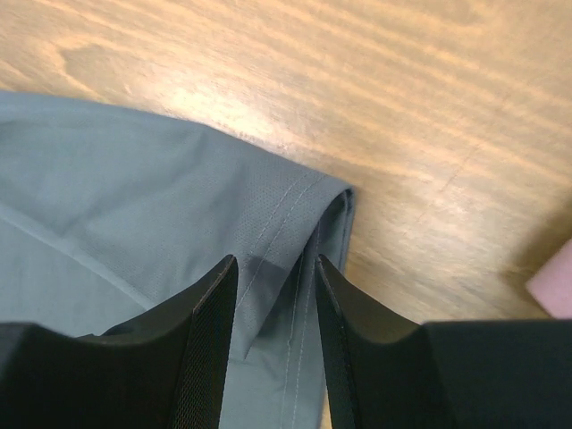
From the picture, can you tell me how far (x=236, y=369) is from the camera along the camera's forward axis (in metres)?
0.190

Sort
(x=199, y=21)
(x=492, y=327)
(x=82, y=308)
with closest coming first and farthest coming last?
1. (x=492, y=327)
2. (x=199, y=21)
3. (x=82, y=308)

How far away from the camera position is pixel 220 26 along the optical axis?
17.5cm

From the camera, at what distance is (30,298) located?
0.212 metres

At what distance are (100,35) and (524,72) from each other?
0.693 ft

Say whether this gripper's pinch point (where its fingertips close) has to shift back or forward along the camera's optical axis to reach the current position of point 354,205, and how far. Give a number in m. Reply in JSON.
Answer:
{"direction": "forward", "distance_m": 0.020}

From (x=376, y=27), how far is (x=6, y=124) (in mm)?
212

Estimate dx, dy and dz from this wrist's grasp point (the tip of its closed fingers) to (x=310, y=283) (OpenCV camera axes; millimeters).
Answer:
(17, 14, 27)

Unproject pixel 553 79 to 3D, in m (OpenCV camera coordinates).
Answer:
(0.114, -0.059, 0.149)

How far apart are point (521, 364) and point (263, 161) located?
0.480 feet

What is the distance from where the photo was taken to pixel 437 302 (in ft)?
0.551

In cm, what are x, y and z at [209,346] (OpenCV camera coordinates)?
(-2.1, 3.5, 9.5)

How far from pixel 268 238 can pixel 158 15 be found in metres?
0.130

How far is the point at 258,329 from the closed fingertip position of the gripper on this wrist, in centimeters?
4.2

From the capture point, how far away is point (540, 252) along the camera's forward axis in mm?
157

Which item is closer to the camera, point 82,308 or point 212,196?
point 212,196

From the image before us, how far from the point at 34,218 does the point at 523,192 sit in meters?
0.261

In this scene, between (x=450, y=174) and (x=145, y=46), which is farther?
(x=145, y=46)

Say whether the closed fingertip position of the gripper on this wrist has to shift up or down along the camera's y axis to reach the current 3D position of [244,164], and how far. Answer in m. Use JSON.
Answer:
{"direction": "up", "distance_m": 0.044}

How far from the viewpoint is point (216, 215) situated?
0.580 ft

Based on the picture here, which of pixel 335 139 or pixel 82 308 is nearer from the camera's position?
pixel 335 139

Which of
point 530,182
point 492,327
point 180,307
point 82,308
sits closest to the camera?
point 492,327

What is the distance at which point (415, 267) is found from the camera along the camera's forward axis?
169 mm

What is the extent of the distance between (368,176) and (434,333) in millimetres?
140

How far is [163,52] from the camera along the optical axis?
18.2 centimetres

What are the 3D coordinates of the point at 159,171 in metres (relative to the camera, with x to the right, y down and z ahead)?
(-0.068, -0.024, 0.184)

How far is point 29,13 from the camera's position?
19.5cm
